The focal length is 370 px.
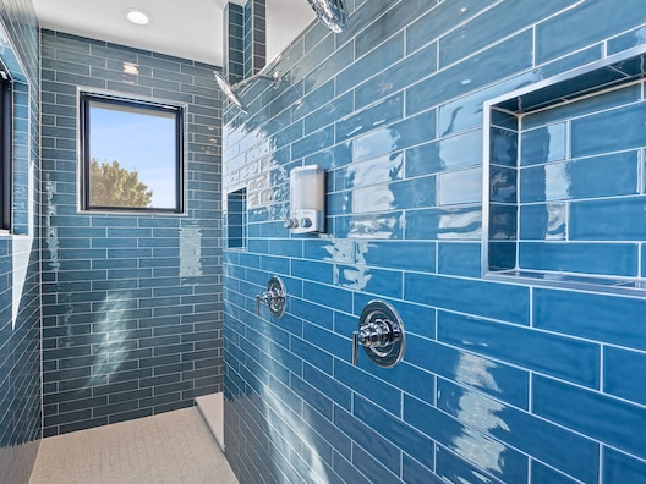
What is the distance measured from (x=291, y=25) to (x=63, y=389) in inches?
107

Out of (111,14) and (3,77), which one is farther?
(111,14)

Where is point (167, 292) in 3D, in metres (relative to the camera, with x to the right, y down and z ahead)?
(-1.14, 0.37, 2.65)

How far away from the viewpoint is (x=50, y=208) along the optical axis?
2270 mm

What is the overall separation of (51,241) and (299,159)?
1.90 metres

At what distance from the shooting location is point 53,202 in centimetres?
228

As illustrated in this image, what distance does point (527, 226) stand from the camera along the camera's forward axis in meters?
0.75

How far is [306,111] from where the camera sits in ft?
4.45

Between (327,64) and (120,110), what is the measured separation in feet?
6.38

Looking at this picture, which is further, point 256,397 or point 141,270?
point 141,270

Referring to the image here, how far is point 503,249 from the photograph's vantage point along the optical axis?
0.75m

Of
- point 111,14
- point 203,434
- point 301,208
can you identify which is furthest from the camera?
point 203,434

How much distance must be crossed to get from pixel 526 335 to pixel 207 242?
8.01ft

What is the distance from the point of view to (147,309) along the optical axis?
259 centimetres

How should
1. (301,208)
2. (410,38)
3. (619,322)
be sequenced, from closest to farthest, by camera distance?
(619,322) < (410,38) < (301,208)

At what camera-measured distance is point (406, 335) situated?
0.94 m

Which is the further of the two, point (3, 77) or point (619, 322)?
point (3, 77)

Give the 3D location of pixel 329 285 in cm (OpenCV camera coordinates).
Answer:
(2, 14, 123)

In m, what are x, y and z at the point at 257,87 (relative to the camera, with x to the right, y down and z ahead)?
(-0.31, -0.73, 1.73)

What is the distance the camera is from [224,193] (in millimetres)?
2130

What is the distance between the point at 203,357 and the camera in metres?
2.81

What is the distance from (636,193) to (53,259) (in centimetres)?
281

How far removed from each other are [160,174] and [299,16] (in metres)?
1.43
